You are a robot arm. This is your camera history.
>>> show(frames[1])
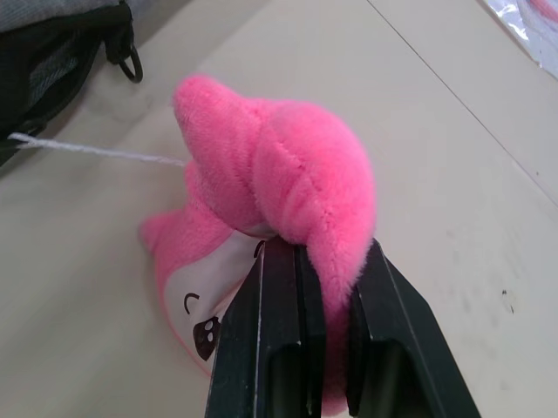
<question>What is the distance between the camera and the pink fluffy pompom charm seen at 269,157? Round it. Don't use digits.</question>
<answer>seven centimetres</answer>
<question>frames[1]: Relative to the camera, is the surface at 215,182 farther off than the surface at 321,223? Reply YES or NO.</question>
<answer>YES</answer>
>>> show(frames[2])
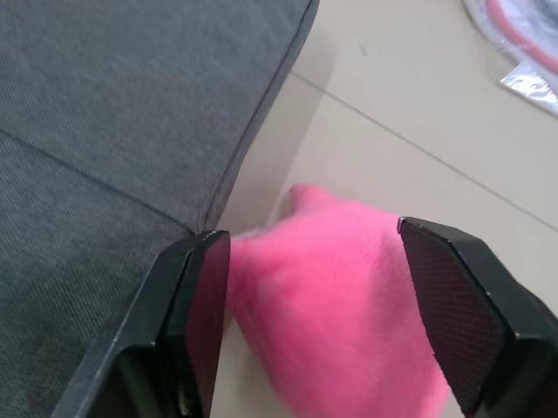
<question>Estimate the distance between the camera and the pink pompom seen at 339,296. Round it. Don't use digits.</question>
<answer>eleven centimetres</answer>
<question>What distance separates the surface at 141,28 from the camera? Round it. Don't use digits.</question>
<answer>fourteen centimetres</answer>
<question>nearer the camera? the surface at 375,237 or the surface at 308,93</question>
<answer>the surface at 375,237</answer>
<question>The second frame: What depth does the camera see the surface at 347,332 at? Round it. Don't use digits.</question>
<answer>ten centimetres</answer>
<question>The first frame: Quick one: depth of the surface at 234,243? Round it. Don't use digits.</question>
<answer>eleven centimetres</answer>
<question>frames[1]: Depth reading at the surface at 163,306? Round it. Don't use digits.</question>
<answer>twelve centimetres</answer>
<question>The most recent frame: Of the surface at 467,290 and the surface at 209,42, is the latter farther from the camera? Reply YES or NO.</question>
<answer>YES</answer>
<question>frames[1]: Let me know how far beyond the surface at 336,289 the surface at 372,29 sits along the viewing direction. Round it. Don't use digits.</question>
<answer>eighteen centimetres</answer>
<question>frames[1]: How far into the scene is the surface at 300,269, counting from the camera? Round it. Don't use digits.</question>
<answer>seven centimetres</answer>
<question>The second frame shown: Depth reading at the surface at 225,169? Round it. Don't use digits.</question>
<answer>thirteen centimetres</answer>
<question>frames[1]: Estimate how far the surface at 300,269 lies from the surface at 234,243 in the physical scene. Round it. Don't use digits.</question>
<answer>four centimetres</answer>
